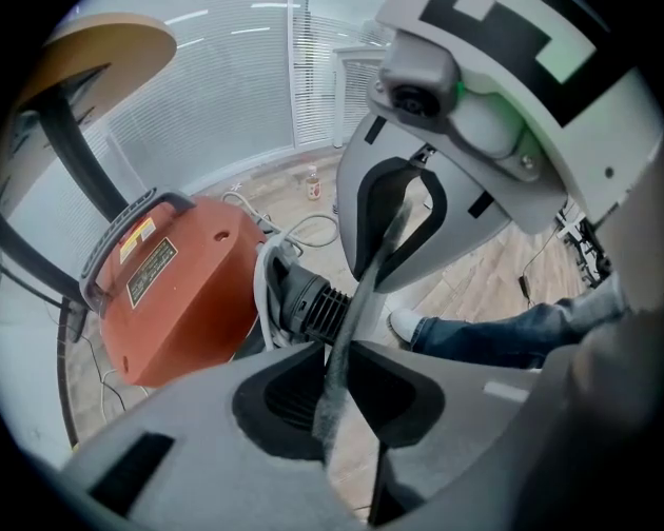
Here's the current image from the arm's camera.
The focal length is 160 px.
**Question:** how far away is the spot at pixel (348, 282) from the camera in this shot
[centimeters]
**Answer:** 56.3

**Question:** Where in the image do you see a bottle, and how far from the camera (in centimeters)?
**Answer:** (312, 184), 69.8 centimetres

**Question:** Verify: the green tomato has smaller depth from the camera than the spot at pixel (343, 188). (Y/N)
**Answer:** Not found

